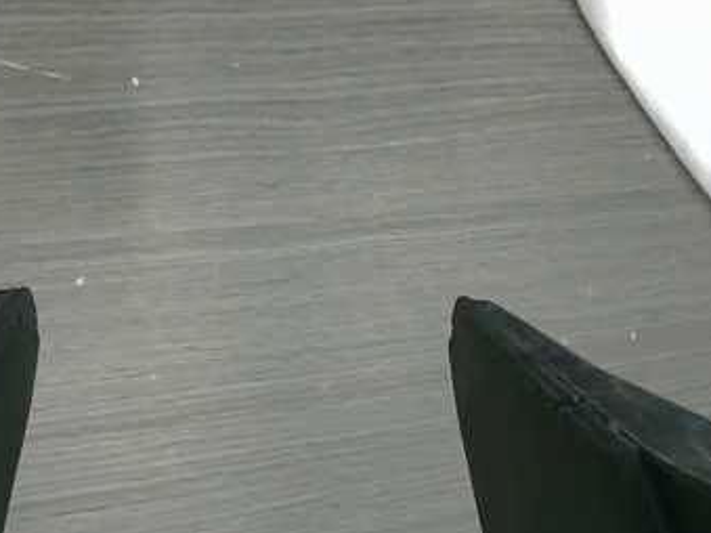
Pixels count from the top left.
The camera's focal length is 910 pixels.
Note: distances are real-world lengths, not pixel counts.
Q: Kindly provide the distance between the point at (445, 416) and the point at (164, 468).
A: about 11.6 cm
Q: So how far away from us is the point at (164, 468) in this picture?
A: about 34.0 cm
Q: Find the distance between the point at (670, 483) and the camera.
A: about 7.7 cm
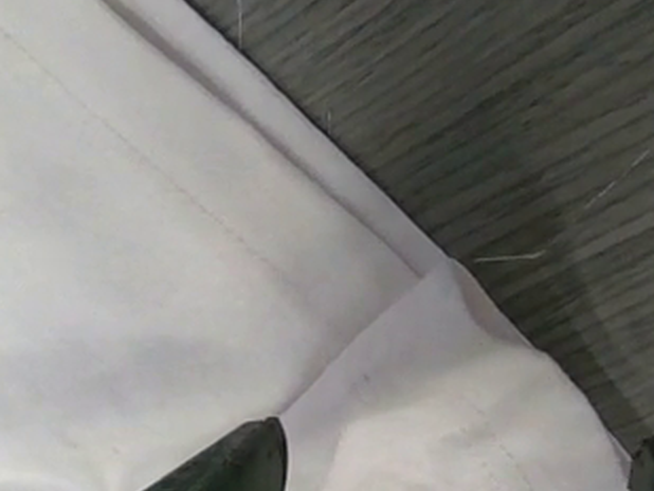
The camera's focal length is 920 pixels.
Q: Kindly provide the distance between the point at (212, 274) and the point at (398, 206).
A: about 4.1 cm
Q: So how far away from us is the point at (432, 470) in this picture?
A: about 18.3 cm
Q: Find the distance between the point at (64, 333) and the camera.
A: about 20.3 cm
